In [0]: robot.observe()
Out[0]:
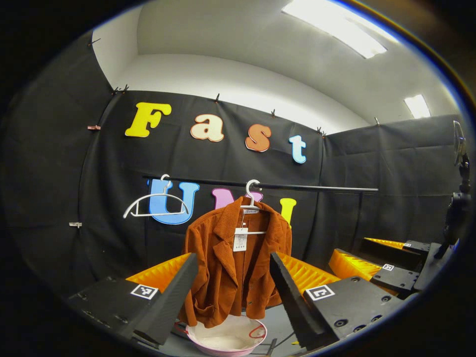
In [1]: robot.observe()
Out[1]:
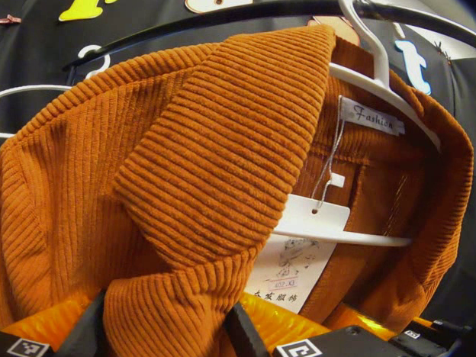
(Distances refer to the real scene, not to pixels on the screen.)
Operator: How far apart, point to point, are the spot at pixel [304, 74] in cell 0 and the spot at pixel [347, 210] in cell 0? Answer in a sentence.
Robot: The direct distance between the spot at pixel [304, 74] in cell 0 and the spot at pixel [347, 210] in cell 0 works out to 216.2cm.
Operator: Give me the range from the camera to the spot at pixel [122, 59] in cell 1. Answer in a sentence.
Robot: Relative to the camera, the spot at pixel [122, 59] in cell 1 sits at a depth of 57.9cm.
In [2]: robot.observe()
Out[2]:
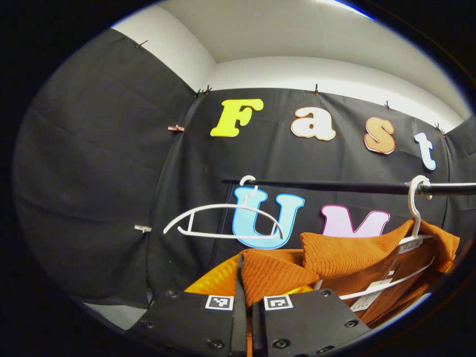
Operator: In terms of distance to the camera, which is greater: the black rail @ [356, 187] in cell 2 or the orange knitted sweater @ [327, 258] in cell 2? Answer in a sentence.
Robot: Of the black rail @ [356, 187] in cell 2 and the orange knitted sweater @ [327, 258] in cell 2, the one sitting further away is the black rail.
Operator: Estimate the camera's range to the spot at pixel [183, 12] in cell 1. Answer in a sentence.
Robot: The estimated depth of the spot at pixel [183, 12] in cell 1 from the camera is 58.0cm.
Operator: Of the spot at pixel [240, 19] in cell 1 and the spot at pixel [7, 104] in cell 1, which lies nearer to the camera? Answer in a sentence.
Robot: Weighing the spot at pixel [240, 19] in cell 1 against the spot at pixel [7, 104] in cell 1 for camera distance, the nearer is the spot at pixel [240, 19] in cell 1.
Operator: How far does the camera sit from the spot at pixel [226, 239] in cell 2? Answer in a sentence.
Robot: The picture puts the spot at pixel [226, 239] in cell 2 at a depth of 73.6cm.
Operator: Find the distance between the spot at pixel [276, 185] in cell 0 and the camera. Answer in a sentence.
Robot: The spot at pixel [276, 185] in cell 0 sits 46.6cm from the camera.
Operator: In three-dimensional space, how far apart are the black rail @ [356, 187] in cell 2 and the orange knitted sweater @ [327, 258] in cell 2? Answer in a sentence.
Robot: A string stretched from the black rail @ [356, 187] in cell 2 to the orange knitted sweater @ [327, 258] in cell 2 would measure 13.6cm.
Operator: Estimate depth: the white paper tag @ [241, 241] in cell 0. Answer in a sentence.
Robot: In camera coordinates, the white paper tag @ [241, 241] in cell 0 has a depth of 46.4cm.
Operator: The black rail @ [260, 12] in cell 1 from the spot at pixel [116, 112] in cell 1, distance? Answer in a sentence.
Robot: The real-world distance between the black rail @ [260, 12] in cell 1 and the spot at pixel [116, 112] in cell 1 is approximately 14.3cm.
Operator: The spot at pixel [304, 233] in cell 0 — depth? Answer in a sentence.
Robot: In camera coordinates, the spot at pixel [304, 233] in cell 0 has a depth of 114.1cm.
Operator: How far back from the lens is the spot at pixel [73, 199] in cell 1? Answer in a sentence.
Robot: From where the picture was taken, the spot at pixel [73, 199] in cell 1 is about 8.7cm away.
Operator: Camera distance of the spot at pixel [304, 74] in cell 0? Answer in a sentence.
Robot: The estimated depth of the spot at pixel [304, 74] in cell 0 from the camera is 170.9cm.
